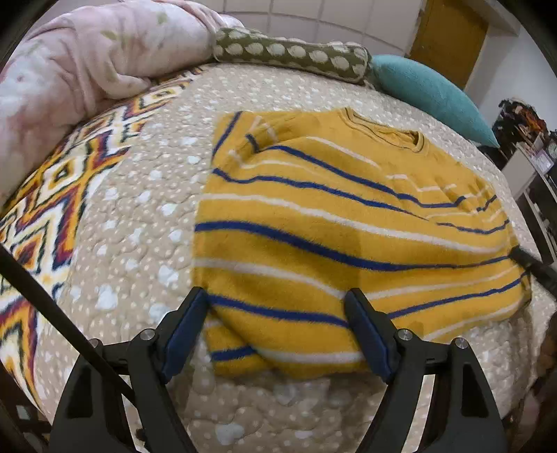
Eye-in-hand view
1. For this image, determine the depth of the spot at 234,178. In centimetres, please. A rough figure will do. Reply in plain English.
The camera is separated from the spot at 234,178 by 15 centimetres.
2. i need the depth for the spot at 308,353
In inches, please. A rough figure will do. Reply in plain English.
The spot at 308,353 has a depth from the camera of 3 inches.
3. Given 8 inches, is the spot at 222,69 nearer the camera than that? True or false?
false
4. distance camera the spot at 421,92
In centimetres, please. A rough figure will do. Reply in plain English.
The estimated depth of the spot at 421,92 from the camera is 35 centimetres.
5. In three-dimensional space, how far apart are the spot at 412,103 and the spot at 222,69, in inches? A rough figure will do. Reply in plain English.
In the real scene, the spot at 412,103 and the spot at 222,69 are separated by 19 inches, point to point.
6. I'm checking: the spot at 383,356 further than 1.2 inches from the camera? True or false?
true
